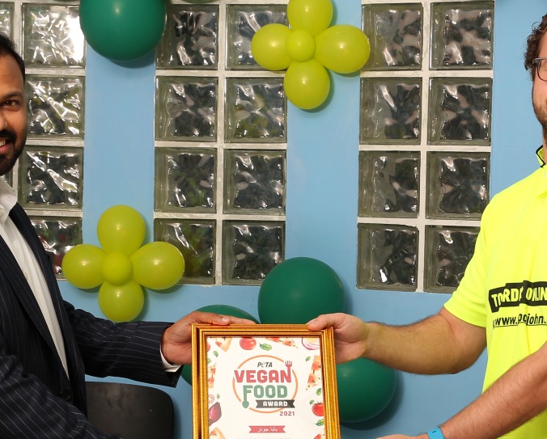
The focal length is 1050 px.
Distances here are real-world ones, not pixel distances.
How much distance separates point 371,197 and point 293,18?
75 centimetres

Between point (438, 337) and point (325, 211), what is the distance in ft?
5.15

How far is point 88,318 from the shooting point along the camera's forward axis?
8.99ft

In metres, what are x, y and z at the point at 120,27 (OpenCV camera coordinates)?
(-0.55, -0.69, 3.82)

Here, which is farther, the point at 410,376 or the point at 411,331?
the point at 410,376

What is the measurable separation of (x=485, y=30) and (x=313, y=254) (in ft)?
3.51

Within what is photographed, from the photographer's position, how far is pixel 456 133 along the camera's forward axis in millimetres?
4044

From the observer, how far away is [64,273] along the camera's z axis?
4.08 meters

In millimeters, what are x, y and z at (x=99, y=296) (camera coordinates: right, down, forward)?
(-681, 300, 4097)

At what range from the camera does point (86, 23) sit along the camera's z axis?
3905 mm

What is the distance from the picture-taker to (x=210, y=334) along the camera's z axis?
7.97ft

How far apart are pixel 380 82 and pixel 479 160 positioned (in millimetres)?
484

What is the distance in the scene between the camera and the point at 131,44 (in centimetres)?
387

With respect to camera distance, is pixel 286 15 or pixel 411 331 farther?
pixel 286 15

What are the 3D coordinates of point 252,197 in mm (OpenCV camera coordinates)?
(-85, -86, 4197)

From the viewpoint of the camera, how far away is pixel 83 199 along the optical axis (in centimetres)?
425

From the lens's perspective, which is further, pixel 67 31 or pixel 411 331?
pixel 67 31

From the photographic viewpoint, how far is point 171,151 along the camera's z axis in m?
4.23

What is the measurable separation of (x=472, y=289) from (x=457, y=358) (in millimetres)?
182

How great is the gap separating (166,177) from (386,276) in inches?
38.0

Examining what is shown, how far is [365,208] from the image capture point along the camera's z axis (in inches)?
162
